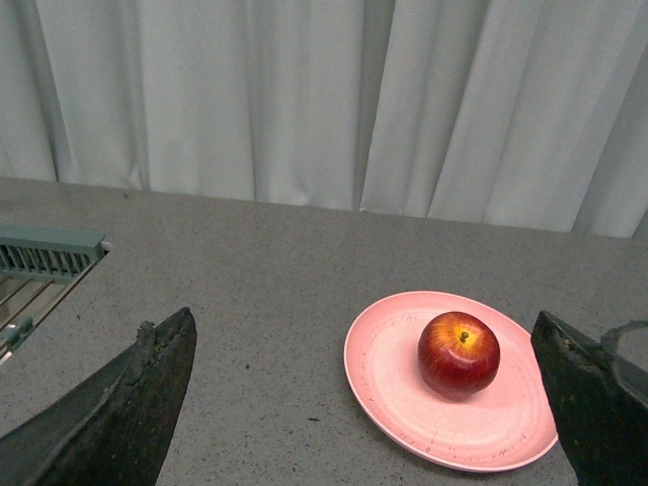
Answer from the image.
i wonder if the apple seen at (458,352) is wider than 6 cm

Yes.

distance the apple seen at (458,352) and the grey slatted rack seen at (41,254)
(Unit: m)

0.642

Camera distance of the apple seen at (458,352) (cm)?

38.4

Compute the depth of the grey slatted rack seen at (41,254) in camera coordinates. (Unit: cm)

64.2

